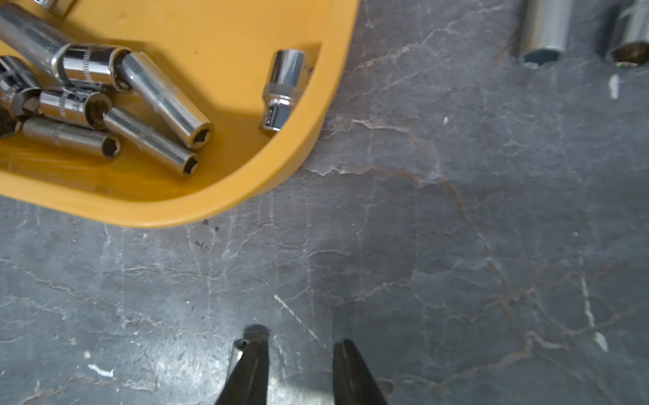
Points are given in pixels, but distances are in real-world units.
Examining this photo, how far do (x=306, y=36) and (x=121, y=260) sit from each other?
13.1 centimetres

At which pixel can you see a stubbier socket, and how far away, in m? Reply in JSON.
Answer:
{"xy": [647, 16], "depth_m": 0.112}

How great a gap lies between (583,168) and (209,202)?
13.9cm

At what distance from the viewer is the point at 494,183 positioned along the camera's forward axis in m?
0.126

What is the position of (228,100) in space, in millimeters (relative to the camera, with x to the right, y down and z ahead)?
(-45, -44, 133)

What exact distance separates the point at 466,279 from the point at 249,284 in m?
0.089

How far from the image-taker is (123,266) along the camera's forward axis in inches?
5.39

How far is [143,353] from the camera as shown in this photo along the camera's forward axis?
0.439ft

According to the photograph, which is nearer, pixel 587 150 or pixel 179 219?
pixel 179 219

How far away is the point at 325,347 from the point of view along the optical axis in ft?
0.419

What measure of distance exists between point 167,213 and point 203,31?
0.107 metres

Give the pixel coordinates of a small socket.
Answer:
(238, 350)

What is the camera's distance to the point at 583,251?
0.123 m

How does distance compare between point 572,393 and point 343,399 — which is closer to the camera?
point 343,399

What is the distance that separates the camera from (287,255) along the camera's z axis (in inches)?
5.16

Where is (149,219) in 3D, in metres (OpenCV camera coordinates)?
(-0.042, 0.004, 0.068)

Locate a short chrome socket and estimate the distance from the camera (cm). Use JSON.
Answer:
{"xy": [283, 85], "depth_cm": 11.1}

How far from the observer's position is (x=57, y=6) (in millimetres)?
136

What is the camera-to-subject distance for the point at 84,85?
4.98 inches

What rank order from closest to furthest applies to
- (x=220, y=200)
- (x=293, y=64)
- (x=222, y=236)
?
1. (x=220, y=200)
2. (x=293, y=64)
3. (x=222, y=236)
